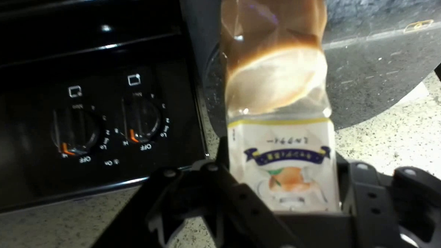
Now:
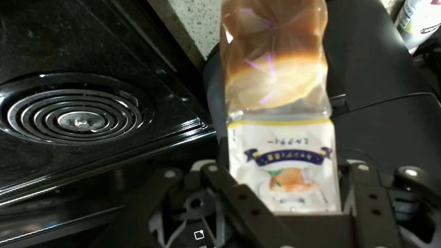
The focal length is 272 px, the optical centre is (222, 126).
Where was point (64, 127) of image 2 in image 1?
out of view
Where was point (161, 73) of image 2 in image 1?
out of view
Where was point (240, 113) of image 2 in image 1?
moved
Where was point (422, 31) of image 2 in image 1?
out of view
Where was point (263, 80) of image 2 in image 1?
moved
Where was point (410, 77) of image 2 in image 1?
out of view
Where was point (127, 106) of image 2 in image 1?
out of view
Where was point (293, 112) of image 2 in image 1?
moved
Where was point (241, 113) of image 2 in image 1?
moved
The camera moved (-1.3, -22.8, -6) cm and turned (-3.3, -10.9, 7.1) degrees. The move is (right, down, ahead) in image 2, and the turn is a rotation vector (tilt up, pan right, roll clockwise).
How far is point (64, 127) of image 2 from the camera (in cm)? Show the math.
Same point in image 1: out of view, so can't triangulate
Estimated depth ~ 34.8 cm
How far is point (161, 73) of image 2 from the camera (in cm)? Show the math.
Same point in image 1: out of view, so can't triangulate
Estimated depth ~ 30.5 cm
